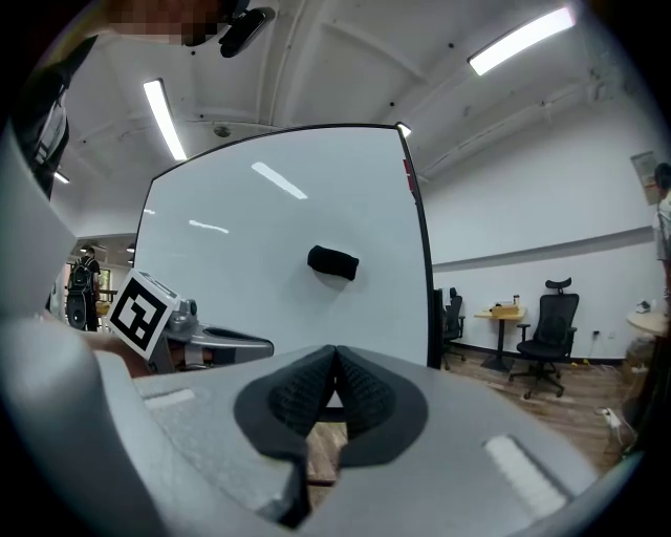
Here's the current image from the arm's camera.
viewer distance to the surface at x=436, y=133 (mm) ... 1667
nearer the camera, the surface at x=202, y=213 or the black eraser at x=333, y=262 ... black eraser at x=333, y=262
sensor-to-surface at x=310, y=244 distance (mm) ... 401
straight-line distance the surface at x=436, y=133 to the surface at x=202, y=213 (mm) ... 2882
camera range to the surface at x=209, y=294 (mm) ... 392
